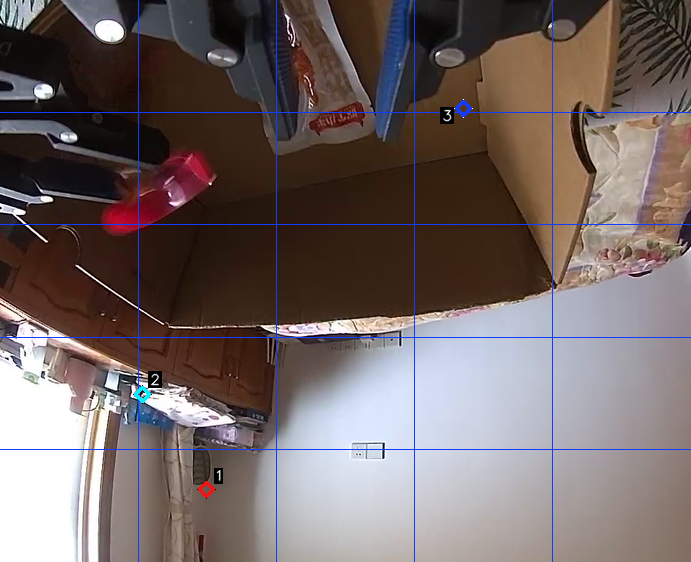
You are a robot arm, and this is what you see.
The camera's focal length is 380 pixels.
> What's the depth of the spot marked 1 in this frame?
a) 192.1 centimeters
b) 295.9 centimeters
a) 192.1 centimeters
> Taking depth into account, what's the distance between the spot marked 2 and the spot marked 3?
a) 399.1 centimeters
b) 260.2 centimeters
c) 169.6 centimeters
c) 169.6 centimeters
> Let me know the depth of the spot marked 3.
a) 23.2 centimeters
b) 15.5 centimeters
a) 23.2 centimeters
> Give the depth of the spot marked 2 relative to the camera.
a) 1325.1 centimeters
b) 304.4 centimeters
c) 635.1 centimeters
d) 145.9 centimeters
d) 145.9 centimeters
